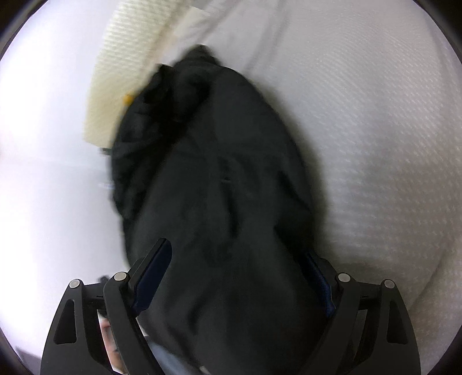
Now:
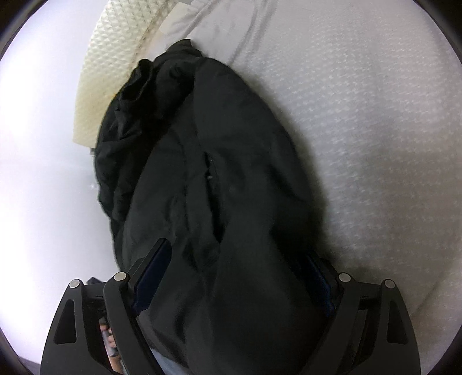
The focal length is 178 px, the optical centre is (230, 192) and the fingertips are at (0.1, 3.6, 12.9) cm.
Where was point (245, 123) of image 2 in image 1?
[261, 133]
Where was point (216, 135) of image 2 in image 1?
[235, 142]
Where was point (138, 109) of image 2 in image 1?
[159, 113]
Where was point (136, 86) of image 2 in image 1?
[156, 91]
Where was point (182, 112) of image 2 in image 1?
[199, 117]
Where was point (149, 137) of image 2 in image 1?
[167, 140]
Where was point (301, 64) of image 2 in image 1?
[314, 78]
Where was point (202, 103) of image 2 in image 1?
[222, 112]
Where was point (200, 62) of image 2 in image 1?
[218, 71]
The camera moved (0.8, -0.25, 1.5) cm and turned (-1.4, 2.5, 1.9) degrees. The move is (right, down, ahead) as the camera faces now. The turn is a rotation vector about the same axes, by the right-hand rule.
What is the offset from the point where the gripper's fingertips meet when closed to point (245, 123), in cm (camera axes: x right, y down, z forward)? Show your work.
Same point in image 1: (261, 133)
Lens distortion: small
Without the rotation = (261, 133) rotated by (1.4, -2.5, -1.9) degrees = (251, 128)
Parallax in x = 251 - 245 = 6 px, too small to triangulate
Estimated depth ≈ 11.7 cm
Right of the camera ≈ 1.0 cm
Down from the camera ≈ -4.8 cm
From the fingertips = (right, down, depth) - fingertips = (1.0, -4.8, 11.7) - (0.1, 3.6, 12.9) = (0.9, -8.4, -1.2) cm
If I closed now, would that point be between the fingertips? no
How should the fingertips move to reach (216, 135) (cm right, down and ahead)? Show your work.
Same point in image 1: (235, 142)
Lens distortion: small
Without the rotation = (235, 142) rotated by (1.4, -2.5, -1.9) degrees = (225, 137)
Parallax in x = 225 - 216 = 9 px, too small to triangulate
Estimated depth ≈ 13.8 cm
Right of the camera ≈ -1.1 cm
Down from the camera ≈ -4.6 cm
From the fingertips = (right, down, depth) - fingertips = (-1.1, -4.6, 13.8) - (0.1, 3.6, 12.9) = (-1.2, -8.2, 0.9) cm
If I closed now, would that point be between the fingertips? no
